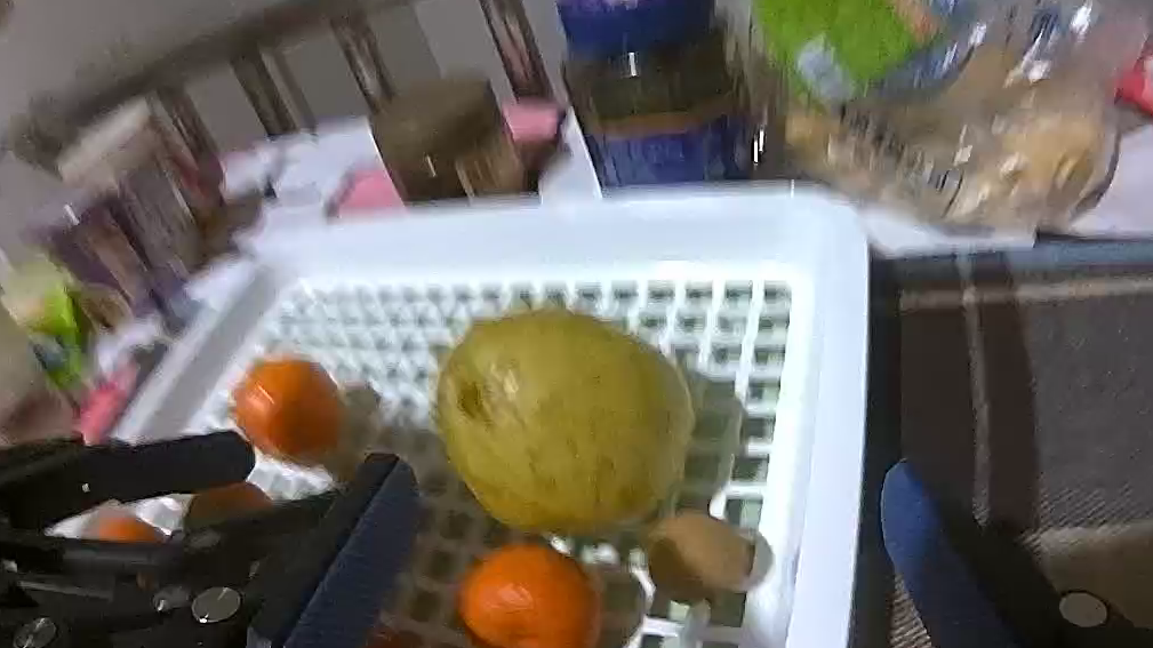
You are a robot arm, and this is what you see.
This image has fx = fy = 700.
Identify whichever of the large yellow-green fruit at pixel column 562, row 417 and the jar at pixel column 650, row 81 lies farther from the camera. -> jar
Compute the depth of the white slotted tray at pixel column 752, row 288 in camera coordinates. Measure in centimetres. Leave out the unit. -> 26.9
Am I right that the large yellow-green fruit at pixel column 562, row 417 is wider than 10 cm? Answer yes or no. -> No.
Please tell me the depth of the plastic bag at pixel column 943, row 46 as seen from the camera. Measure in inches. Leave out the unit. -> 9.7
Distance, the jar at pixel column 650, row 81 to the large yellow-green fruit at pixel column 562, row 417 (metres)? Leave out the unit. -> 0.148
